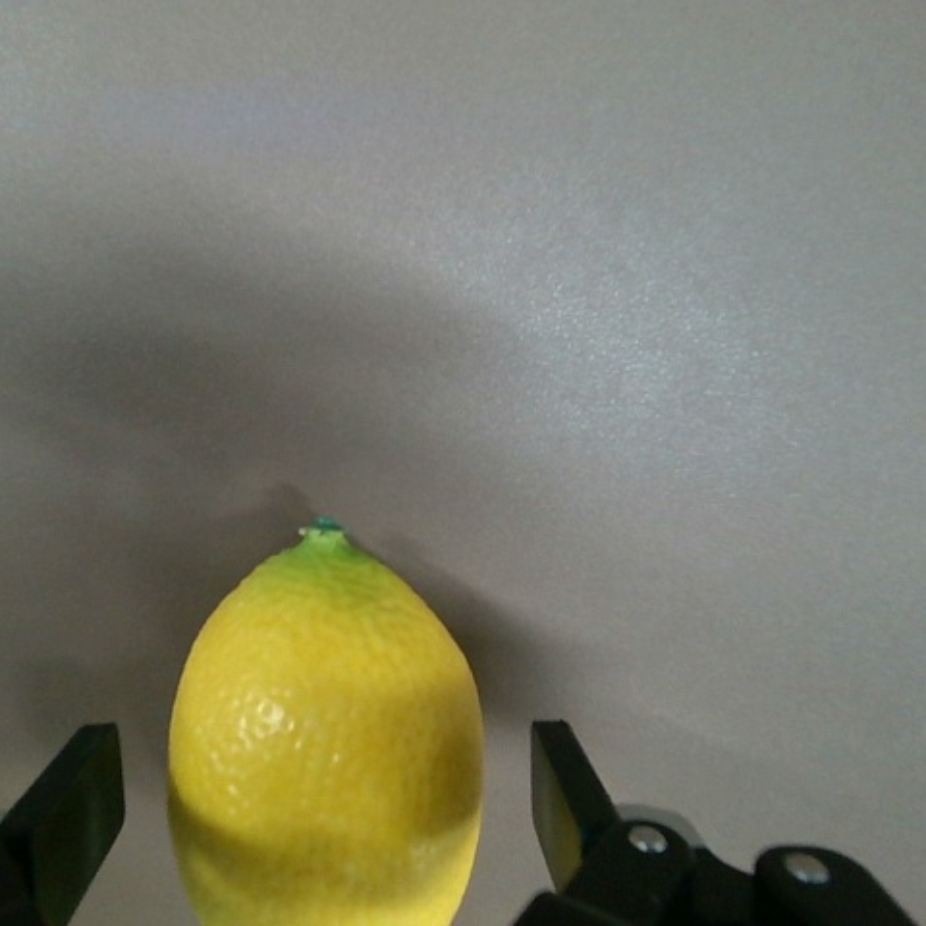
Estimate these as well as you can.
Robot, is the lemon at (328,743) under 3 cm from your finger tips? no
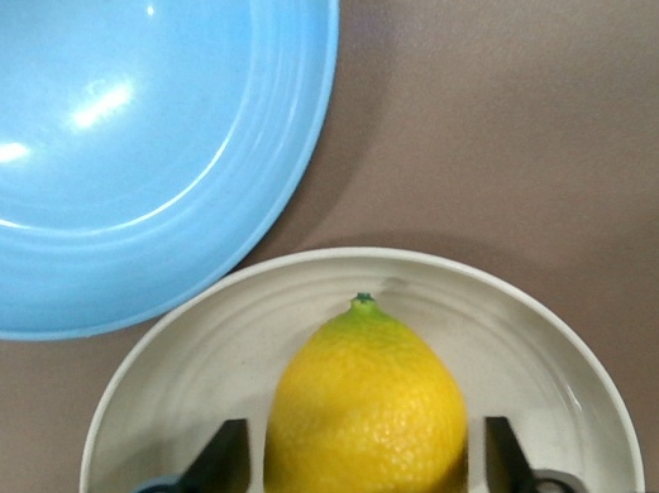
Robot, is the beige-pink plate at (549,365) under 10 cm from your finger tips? yes
